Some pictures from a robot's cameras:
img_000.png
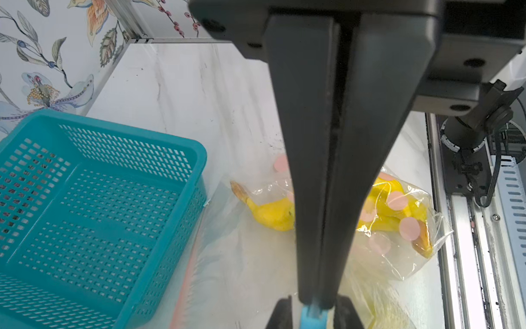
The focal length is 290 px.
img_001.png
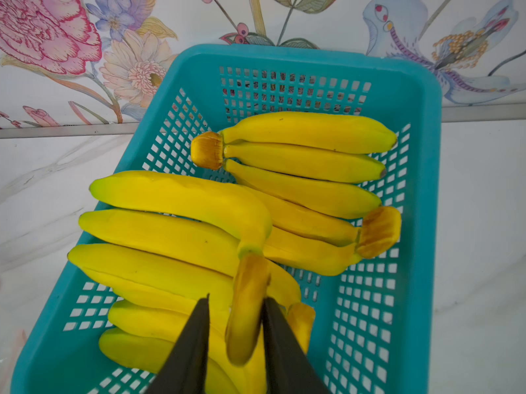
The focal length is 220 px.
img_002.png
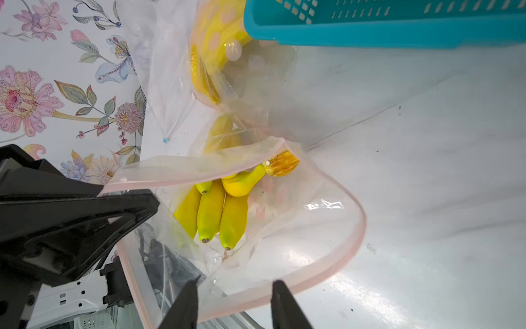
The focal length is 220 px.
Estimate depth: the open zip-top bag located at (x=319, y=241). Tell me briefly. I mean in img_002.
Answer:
About 299 millimetres from the camera.
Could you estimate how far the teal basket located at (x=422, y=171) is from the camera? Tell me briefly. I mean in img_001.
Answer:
Close to 180 millimetres.
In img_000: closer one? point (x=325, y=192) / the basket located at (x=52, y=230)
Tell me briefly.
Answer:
Closer: point (x=325, y=192)
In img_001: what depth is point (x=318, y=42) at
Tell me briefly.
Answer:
The depth is 252 millimetres.
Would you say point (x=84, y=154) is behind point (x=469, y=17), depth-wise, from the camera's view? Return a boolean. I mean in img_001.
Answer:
True
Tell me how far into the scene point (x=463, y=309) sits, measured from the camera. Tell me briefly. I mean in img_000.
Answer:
Looks like 346 millimetres.
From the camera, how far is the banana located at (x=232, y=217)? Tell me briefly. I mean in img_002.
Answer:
Roughly 254 millimetres from the viewpoint.
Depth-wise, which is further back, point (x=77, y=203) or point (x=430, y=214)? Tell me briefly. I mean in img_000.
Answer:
Point (x=77, y=203), it's more distant.
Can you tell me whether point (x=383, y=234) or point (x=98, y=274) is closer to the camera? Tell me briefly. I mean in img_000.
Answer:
Should be point (x=383, y=234).
